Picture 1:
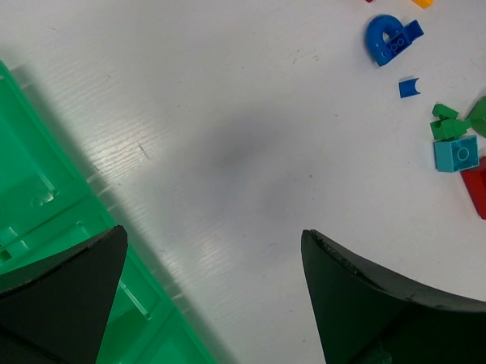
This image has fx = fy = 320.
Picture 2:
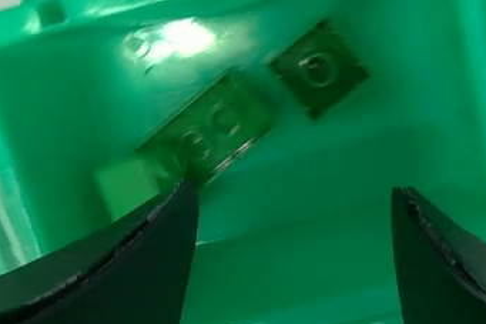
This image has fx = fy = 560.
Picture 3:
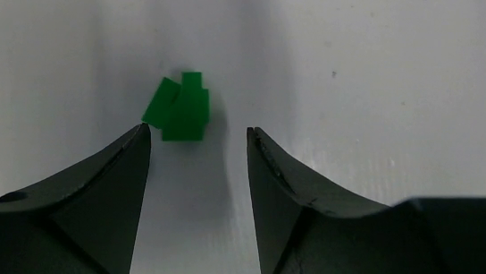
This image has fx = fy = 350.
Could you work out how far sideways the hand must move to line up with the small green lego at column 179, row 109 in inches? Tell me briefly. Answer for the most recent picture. 0.4 inches left.
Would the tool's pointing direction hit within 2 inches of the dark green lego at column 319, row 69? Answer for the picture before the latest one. yes
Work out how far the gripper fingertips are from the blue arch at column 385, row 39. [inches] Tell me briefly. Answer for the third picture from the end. Approximately 11.1 inches.
